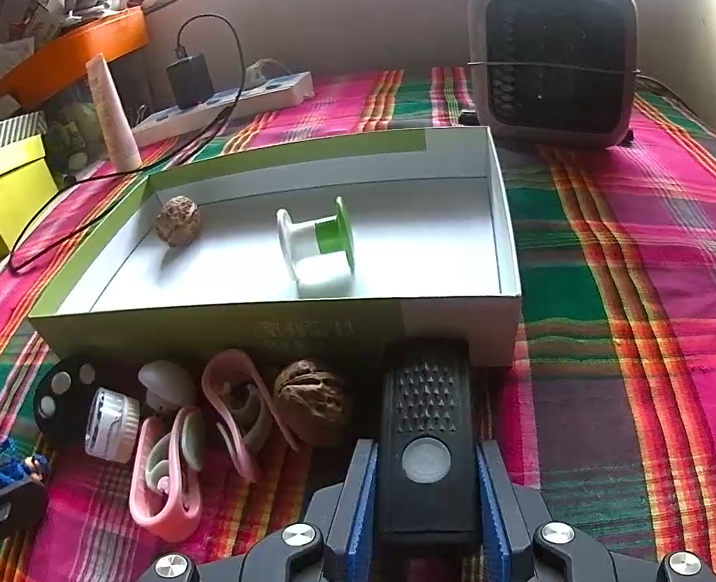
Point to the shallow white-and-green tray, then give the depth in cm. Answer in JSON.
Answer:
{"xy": [453, 332], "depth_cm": 13.6}

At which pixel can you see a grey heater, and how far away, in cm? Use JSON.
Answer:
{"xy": [553, 70], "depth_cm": 23.5}

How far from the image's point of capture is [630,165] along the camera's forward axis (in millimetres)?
249

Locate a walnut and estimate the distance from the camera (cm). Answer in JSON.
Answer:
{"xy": [178, 220], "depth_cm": 24.2}

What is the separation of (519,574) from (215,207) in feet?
0.93

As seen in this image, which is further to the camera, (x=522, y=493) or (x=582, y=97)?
(x=582, y=97)

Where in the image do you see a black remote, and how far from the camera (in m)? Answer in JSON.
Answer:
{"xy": [427, 436], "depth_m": 0.107}

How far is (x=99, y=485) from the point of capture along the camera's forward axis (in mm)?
141

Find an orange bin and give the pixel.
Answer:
[73, 52]

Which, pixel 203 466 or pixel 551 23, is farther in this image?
pixel 551 23

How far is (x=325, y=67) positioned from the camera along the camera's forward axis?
59.7 cm

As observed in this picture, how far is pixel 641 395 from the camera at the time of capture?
0.409 feet

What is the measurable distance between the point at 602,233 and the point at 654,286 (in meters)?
0.04

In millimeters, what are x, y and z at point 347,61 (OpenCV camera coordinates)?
(-28, -352, 585)

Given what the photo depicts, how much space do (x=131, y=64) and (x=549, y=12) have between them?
2.170 feet

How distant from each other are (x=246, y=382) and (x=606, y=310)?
0.483 feet

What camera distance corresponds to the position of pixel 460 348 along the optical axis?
13.1 cm

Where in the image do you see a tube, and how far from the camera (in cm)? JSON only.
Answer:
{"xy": [111, 115], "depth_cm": 38.3}

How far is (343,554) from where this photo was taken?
0.07m

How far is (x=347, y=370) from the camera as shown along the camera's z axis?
15.7 centimetres

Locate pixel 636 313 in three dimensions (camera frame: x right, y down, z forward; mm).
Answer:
(117, 7, 152)

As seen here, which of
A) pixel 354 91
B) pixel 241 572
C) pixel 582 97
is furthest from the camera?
pixel 354 91

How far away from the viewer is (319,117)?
1.315 feet
